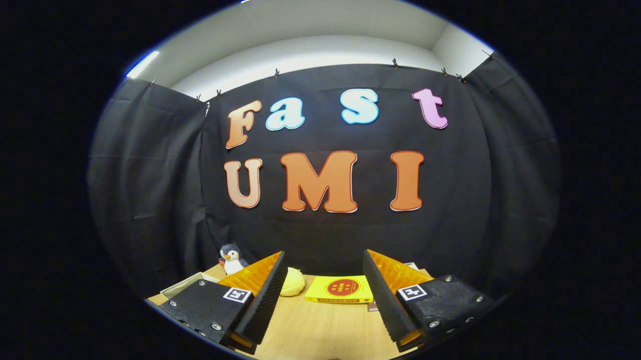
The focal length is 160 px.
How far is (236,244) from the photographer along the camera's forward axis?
967mm

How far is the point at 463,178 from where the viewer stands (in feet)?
1.945

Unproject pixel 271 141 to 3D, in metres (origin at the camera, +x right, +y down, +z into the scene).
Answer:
(-0.297, -0.284, 0.842)

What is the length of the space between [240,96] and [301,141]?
73.8cm

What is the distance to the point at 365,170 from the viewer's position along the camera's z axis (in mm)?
715

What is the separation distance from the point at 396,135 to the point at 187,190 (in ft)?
4.410

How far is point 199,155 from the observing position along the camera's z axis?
3.105 feet

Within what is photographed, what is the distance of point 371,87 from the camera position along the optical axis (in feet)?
2.293

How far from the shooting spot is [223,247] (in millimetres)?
614

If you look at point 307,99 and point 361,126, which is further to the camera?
point 307,99

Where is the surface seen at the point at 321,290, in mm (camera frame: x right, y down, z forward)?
(-17, 473, 526)

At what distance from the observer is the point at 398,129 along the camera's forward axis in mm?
671

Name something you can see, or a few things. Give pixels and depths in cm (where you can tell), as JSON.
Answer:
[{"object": "shallow tray", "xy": [183, 285]}, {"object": "wooden table", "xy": [320, 335]}, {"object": "yellow box", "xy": [340, 290], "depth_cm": 51.4}, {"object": "toy penguin", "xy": [231, 259], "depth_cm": 59.9}]

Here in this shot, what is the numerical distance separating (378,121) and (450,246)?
0.821m

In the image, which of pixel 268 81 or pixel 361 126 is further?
pixel 268 81

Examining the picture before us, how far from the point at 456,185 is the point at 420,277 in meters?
0.774

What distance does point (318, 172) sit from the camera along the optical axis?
2.524ft
